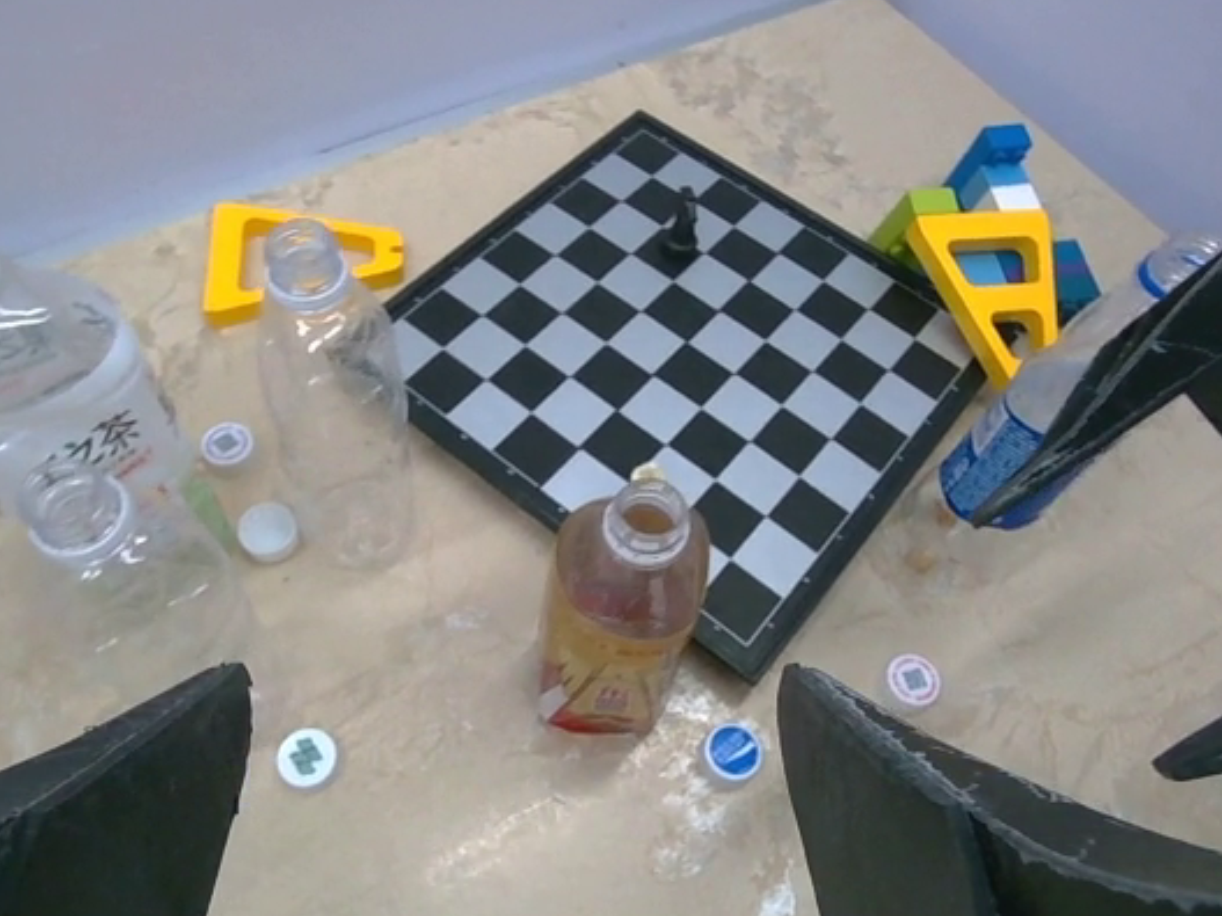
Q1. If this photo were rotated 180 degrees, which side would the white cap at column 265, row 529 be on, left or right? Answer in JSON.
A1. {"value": "right"}

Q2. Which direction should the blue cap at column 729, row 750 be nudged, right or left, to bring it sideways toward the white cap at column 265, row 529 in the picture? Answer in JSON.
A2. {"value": "left"}

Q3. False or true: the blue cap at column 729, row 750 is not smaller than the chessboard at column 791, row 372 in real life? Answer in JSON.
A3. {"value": "false"}

